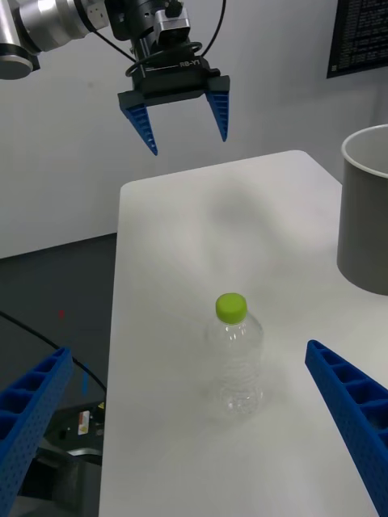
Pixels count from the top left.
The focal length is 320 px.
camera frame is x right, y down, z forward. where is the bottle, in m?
(0.046, 0.081, 0.318)
